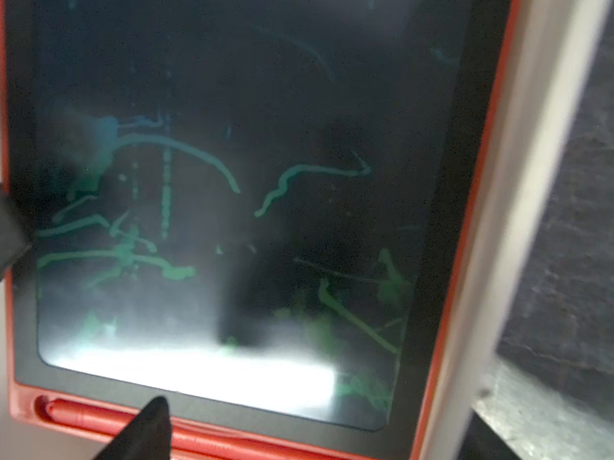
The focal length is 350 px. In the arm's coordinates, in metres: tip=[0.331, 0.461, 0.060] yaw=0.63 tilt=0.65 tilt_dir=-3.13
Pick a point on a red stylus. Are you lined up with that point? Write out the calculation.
Red stylus: at (276, 451)
Going straight down, the gripper lands at: (309, 415)
Error right in the picture ≈ -0.010 m
Error up in the picture ≈ -0.012 m
Picture right, in the arm's axes = (cos(yaw), sin(yaw)) = (cos(0.63), sin(0.63)) = (0.808, 0.589)
Picture up, in the arm's axes = (-sin(yaw), cos(yaw)) = (-0.589, 0.808)
Move = error right · picture right + error up · picture up = -0.010 · (0.808, 0.589) + (-0.012) · (-0.589, 0.808) = (-0.001, -0.016) m
New position = tip + move = (0.331, 0.461) + (-0.001, -0.016) = (0.330, 0.445) m
Length of the move = √((-0.001)² + (-0.016)²) = 0.016 m
Lined up (within 0.02 m)? 0.016 < 0.02, so yes
